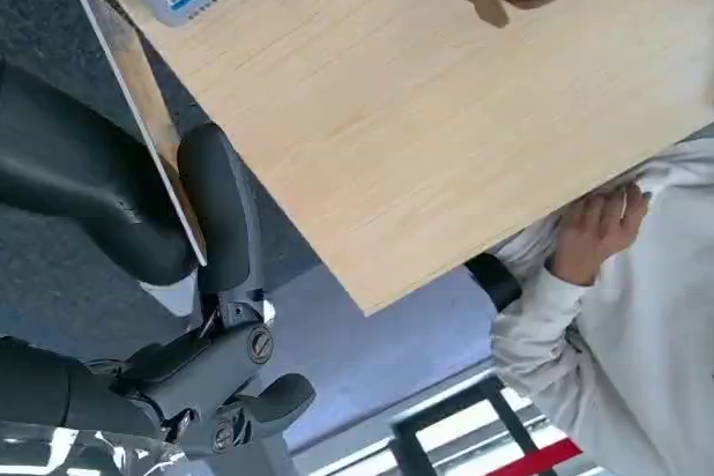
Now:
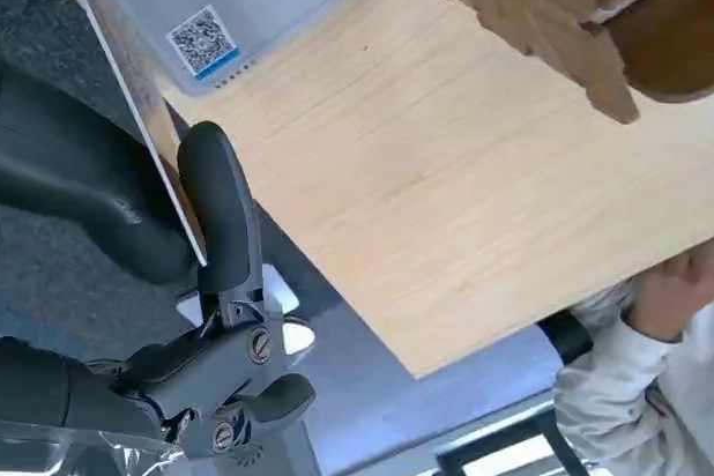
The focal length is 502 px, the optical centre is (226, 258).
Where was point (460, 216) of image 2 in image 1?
[399, 153]
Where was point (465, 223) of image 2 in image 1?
[403, 160]
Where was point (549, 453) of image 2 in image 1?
[494, 418]
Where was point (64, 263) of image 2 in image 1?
[26, 239]
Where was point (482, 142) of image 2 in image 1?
[414, 83]
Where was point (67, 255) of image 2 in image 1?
[30, 231]
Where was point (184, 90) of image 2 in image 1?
[161, 20]
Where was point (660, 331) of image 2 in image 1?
[576, 275]
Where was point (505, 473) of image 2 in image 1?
[455, 439]
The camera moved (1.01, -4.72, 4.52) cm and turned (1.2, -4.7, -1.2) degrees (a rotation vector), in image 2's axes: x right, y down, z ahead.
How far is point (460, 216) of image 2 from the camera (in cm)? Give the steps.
In image 1: (399, 153)
Lens distortion: small
With the camera's turn undone = (399, 153) rotated by (-1.2, 4.7, 1.2) degrees = (448, 165)
Disparity in y = 165 − 216 = -51 px
Pixels from centre = 165 − 258 = -93 px
Depth = (focal length × move down − pixels from centre × move ahead) ÷ disparity = (502 × (-4.72) − (-93) × 4.52) ÷ (-51) = (-2369.44 − (-420.36)) ÷ (-51) = -1949.08 ÷ (-51) = 38.2 cm
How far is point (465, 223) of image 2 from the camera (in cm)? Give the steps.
In image 1: (403, 160)
Lens distortion: small
With the camera's turn undone = (403, 160) rotated by (-1.2, 4.7, 1.2) degrees = (452, 172)
Disparity in y = 172 − 223 = -51 px
Pixels from centre = 172 − 258 = -86 px
Depth = (focal length × move down − pixels from centre × move ahead) ÷ disparity = (502 × (-4.72) − (-86) × 4.52) ÷ (-51) = (-2369.44 − (-388.72)) ÷ (-51) = -1980.72 ÷ (-51) = 38.8 cm
